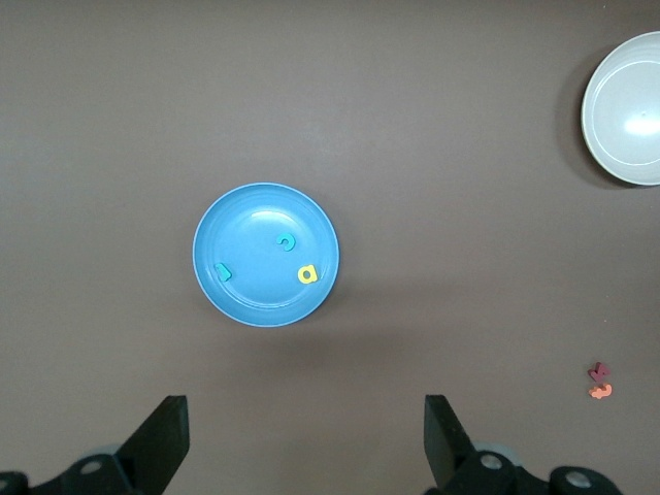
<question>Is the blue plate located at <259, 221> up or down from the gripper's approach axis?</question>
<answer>In the gripper's frame, pointing straight at the blue plate located at <259, 221> requires the gripper to move up.</answer>
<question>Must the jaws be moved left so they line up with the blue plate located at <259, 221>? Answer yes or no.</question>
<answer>yes</answer>
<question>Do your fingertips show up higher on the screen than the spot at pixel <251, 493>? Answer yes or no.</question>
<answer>Yes.</answer>
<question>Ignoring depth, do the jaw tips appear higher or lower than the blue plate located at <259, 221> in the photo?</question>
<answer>In the photo, the jaw tips appear lower than the blue plate located at <259, 221>.</answer>
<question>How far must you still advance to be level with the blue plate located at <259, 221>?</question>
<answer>Only counting the approach direction, the blue plate located at <259, 221> is forward of the fingertip plane by 39.9cm.</answer>
